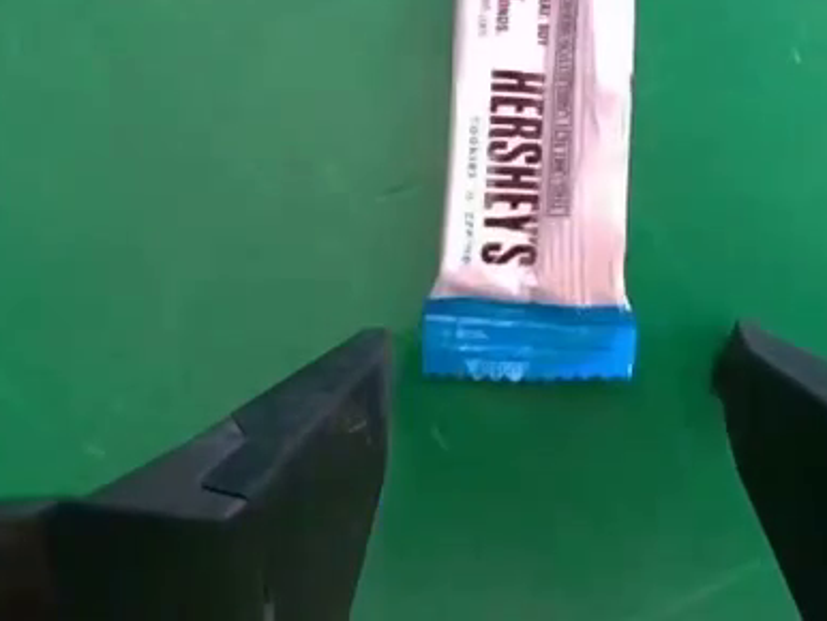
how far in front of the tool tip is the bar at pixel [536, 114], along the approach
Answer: 1.1cm
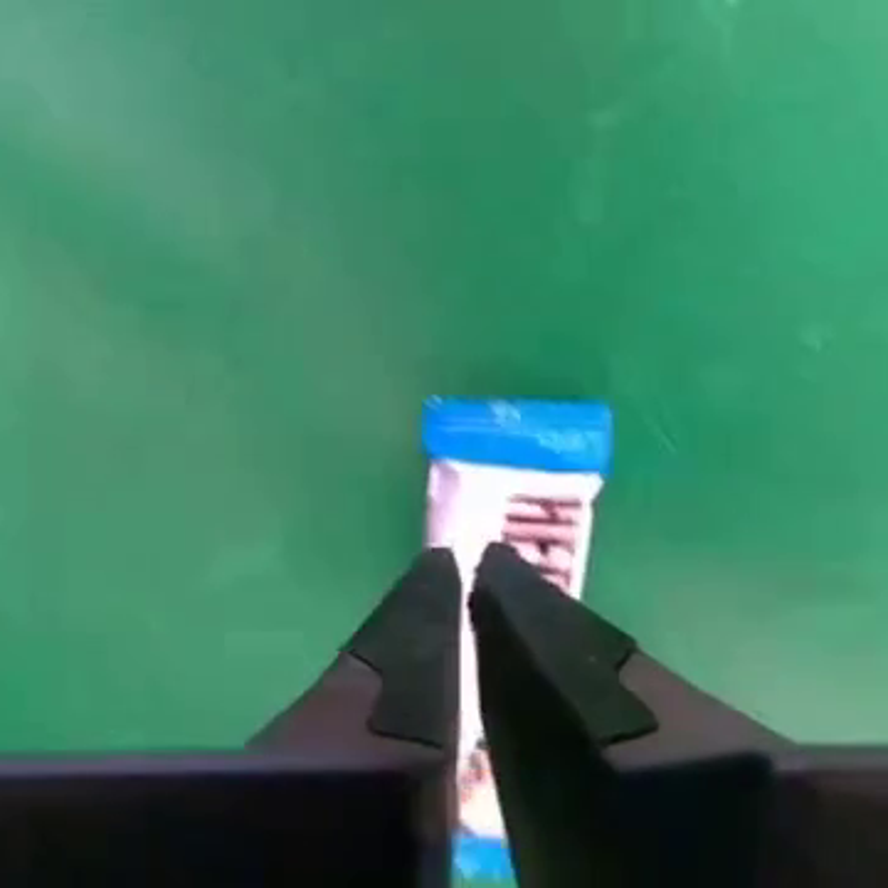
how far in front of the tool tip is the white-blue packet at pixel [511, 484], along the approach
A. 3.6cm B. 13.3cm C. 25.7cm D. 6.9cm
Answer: A
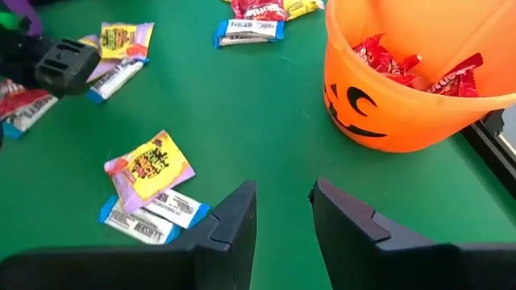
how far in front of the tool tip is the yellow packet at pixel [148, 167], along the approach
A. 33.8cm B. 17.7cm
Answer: B
